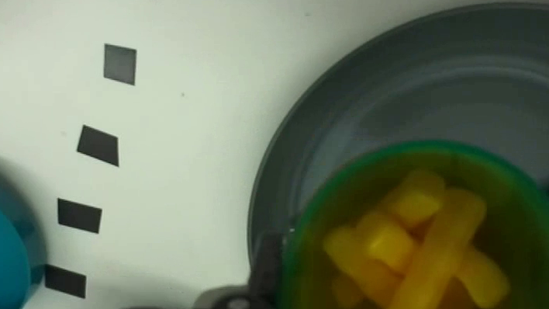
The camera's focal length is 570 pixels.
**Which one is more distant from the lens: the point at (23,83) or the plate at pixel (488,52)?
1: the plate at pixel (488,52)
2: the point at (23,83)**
2

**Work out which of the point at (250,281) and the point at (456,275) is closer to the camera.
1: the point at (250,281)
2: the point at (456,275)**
1

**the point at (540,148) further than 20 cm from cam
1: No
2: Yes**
2

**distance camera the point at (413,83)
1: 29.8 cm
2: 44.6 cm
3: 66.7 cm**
1

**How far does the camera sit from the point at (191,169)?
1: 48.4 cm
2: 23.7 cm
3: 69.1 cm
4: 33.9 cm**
4

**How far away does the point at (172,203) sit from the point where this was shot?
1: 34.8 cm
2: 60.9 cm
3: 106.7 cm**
1

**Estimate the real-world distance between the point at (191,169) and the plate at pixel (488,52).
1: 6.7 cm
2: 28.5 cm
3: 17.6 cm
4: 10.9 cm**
3

